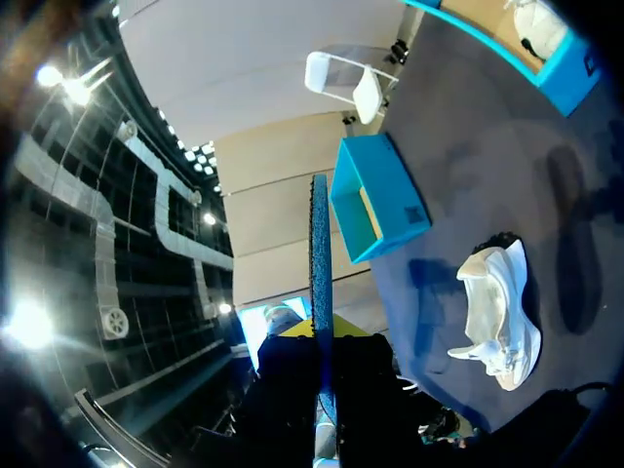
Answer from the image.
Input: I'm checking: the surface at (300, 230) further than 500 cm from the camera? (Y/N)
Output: N
